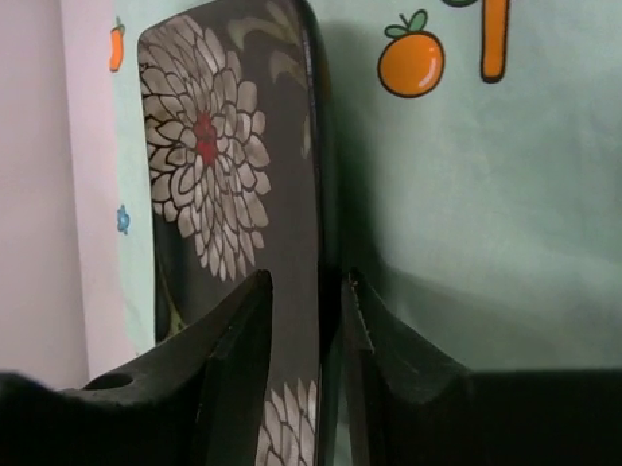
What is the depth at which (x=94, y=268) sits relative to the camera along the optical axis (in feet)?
1.925

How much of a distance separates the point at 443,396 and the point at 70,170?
683 millimetres

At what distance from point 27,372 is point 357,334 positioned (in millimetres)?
710

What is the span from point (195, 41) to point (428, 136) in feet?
0.379

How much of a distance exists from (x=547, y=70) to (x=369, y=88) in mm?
62

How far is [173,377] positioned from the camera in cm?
7.6

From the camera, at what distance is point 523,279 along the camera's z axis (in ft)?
0.411

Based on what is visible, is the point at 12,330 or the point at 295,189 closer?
the point at 295,189

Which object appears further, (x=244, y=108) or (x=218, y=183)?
(x=218, y=183)

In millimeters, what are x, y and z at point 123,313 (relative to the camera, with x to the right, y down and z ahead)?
(-173, 73, 496)

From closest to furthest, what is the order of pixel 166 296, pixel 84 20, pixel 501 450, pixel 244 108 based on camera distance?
pixel 501 450
pixel 244 108
pixel 166 296
pixel 84 20

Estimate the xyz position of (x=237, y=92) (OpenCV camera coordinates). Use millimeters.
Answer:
(-27, -52, 196)

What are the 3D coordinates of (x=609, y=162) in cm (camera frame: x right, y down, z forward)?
(6.0, -1.4, 10.4)

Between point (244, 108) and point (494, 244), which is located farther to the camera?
point (244, 108)

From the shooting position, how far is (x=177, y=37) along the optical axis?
22.5cm

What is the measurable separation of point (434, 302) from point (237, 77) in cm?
10.7

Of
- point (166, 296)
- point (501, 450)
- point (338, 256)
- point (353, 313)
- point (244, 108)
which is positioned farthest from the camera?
point (166, 296)

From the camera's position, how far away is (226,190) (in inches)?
8.73

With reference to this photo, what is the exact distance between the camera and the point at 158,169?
280mm

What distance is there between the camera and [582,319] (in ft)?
0.374

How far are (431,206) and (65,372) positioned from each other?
693 millimetres

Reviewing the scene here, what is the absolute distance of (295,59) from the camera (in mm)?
155

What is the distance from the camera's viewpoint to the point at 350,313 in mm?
112
